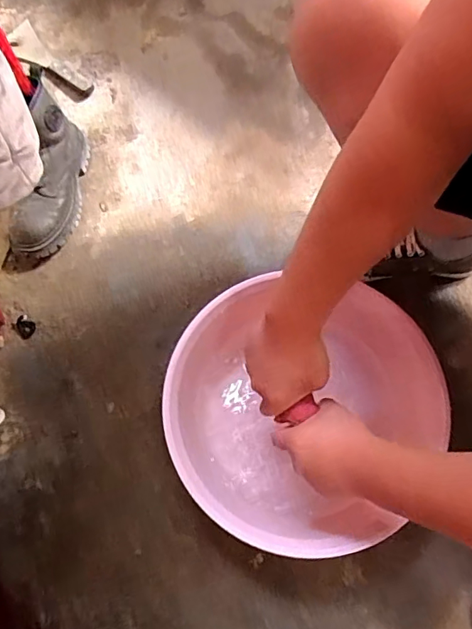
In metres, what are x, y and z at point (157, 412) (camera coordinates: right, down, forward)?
(-0.122, 0.152, 0.743)

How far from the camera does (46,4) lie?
0.975 meters

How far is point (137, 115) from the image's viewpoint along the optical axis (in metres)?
0.902

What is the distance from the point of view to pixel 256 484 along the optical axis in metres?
0.681

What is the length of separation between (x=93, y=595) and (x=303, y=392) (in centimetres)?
41.9

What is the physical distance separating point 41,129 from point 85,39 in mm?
322

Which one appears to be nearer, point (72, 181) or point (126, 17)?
point (72, 181)

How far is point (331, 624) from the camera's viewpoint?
648 mm

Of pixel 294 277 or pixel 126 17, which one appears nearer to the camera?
pixel 294 277

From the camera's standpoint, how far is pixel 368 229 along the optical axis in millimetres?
401

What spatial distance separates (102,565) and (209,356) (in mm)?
331

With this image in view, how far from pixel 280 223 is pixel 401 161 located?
1.574 ft

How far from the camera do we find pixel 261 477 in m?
0.687

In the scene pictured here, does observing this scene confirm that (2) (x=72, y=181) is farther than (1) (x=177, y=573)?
Yes

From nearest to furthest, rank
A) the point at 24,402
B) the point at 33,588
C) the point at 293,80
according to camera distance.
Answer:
the point at 33,588 → the point at 24,402 → the point at 293,80

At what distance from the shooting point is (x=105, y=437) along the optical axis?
0.736 meters

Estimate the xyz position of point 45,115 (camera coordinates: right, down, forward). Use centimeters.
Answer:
(-29.0, -30.1, 74.0)

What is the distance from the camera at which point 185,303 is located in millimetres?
794

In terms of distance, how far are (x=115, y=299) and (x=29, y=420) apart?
23.0cm

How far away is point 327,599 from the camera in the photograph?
2.156ft

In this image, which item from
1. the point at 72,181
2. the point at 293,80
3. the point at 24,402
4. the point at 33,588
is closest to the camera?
the point at 33,588

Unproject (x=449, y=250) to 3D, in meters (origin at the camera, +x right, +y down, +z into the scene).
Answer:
(0.315, -0.094, 0.716)

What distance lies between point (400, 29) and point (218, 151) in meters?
0.531
